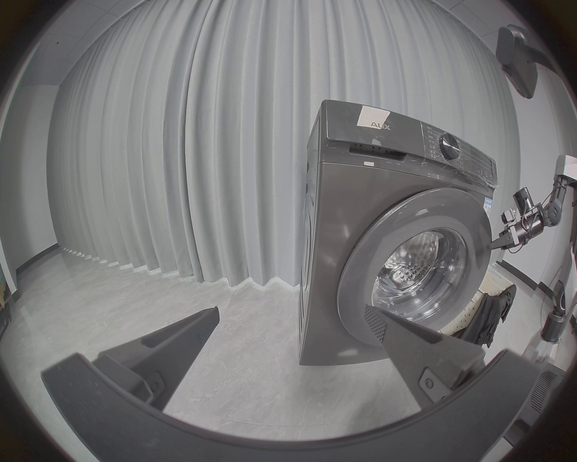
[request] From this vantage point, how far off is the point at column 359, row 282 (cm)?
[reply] Approximately 31.4 centimeters.
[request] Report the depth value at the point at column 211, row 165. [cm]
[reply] I'd say 75.1 centimeters.
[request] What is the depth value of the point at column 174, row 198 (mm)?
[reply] About 792 millimeters from the camera.
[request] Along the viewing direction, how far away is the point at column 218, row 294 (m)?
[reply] Estimated at 0.880 meters.
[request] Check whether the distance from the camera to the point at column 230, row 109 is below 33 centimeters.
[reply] no
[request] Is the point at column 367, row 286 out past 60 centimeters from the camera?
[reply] no
